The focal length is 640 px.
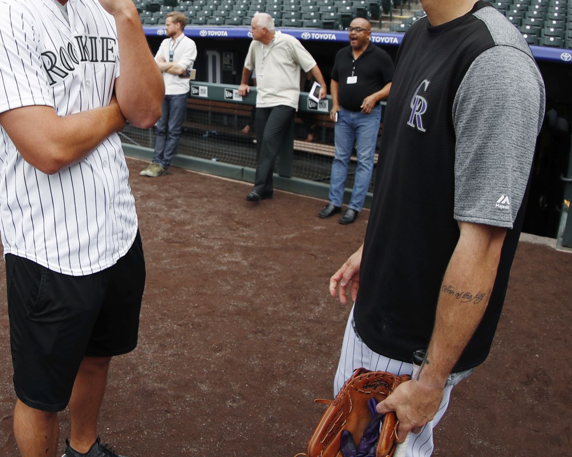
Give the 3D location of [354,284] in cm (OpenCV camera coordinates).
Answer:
(21, 17, 202)

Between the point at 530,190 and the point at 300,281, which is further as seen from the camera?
the point at 530,190

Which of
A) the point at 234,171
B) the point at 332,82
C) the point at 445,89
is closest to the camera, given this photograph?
the point at 445,89

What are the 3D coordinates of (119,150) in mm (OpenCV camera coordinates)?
(-508, -238, 1944)

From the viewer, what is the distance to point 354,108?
5.46 metres

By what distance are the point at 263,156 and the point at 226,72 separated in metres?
6.36

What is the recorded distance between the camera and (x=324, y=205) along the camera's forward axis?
19.8ft

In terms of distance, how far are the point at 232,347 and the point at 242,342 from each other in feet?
0.25

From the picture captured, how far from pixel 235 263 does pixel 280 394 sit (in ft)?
5.38

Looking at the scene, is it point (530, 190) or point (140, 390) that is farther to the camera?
point (530, 190)

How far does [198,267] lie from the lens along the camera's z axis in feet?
14.4

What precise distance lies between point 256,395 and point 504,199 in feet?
6.34

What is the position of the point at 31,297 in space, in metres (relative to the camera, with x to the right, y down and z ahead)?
(-0.71, 0.19, 1.78)

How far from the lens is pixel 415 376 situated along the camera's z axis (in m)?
1.49

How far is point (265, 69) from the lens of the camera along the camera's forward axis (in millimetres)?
5868

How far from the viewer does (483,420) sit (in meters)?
2.86

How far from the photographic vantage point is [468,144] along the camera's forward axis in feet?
4.35

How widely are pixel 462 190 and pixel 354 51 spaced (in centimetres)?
433

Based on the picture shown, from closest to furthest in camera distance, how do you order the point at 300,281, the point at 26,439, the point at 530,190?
the point at 26,439 → the point at 300,281 → the point at 530,190

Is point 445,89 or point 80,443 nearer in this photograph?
point 445,89

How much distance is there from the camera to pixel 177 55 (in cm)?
650

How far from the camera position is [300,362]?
10.7 feet

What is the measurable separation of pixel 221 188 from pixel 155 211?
1.04 meters
